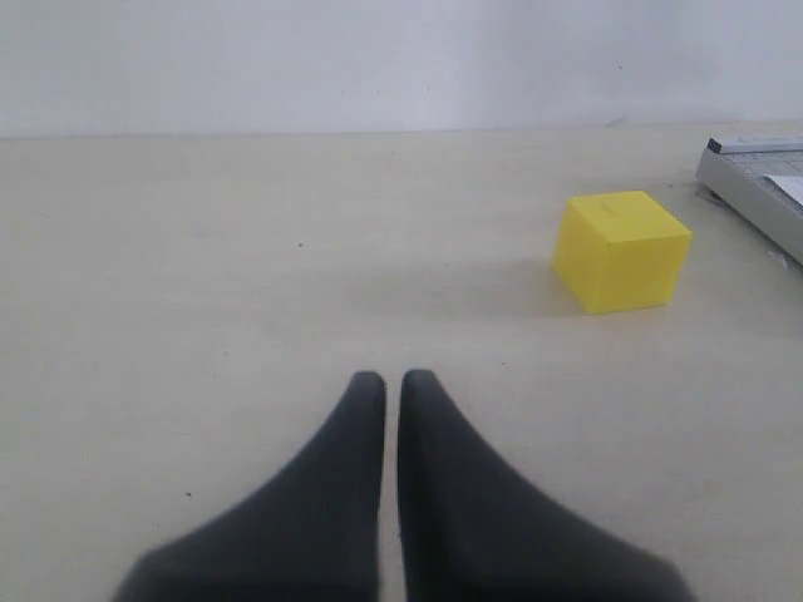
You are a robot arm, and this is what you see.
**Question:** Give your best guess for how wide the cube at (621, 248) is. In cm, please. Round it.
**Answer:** 9cm

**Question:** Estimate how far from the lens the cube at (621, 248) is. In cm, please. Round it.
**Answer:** 40cm

